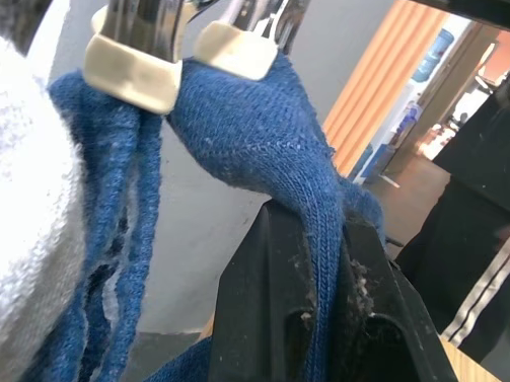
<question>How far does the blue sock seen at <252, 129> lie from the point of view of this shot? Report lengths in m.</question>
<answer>0.081 m</answer>
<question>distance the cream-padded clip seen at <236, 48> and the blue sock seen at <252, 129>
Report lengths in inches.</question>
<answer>0.9 in</answer>
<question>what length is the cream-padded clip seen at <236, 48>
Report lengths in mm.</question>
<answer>18 mm</answer>
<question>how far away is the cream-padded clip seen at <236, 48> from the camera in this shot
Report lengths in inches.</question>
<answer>3.6 in</answer>
